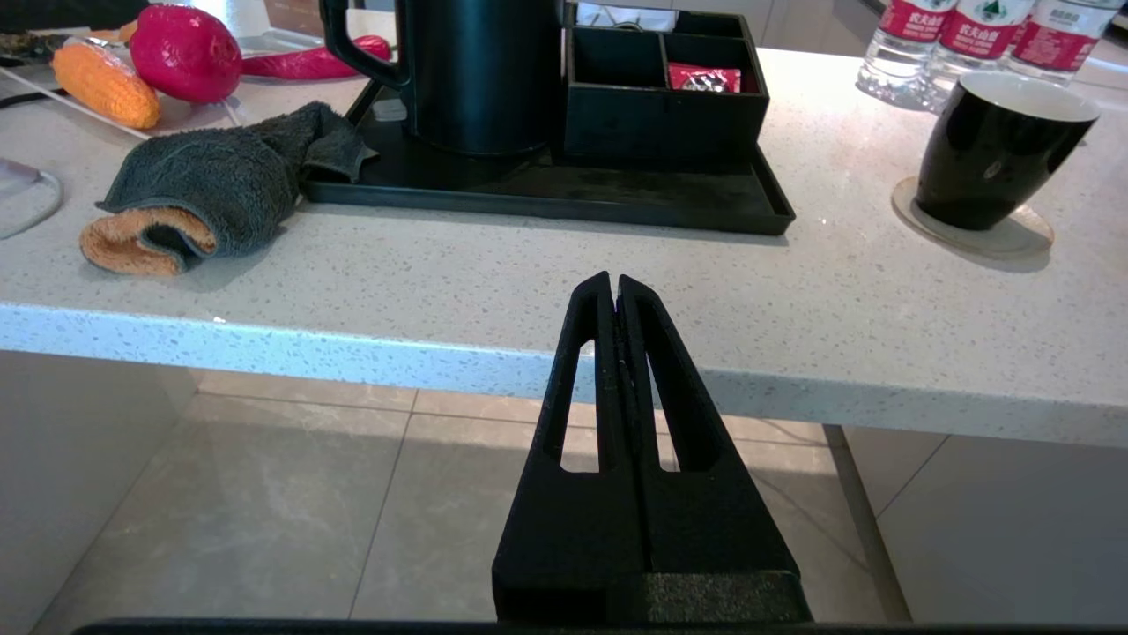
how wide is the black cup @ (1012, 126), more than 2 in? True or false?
true
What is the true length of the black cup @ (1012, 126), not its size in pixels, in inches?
4.8 in
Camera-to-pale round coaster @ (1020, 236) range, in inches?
17.7 in
